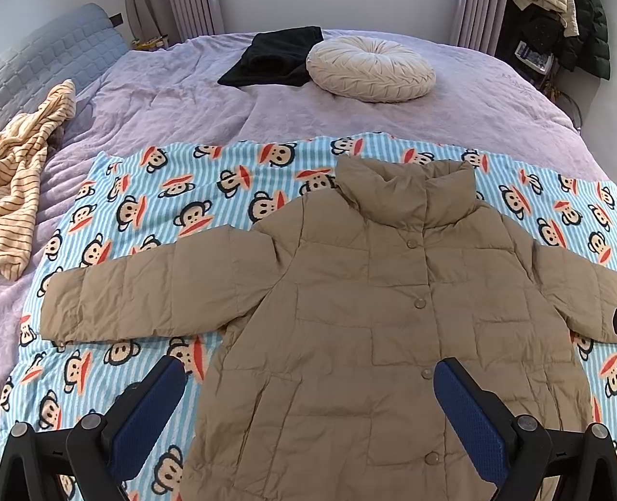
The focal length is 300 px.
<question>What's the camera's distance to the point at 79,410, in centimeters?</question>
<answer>Approximately 30.7 centimeters.</answer>
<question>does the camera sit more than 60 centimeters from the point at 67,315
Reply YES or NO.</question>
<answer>NO.</answer>
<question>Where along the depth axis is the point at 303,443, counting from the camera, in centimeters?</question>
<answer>Approximately 27.4 centimeters.</answer>
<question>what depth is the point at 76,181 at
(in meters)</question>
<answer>Approximately 0.593 meters.</answer>
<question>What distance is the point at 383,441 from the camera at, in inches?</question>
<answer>Approximately 10.5 inches.</answer>
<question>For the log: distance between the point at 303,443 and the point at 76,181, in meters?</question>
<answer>Approximately 0.793 meters.</answer>
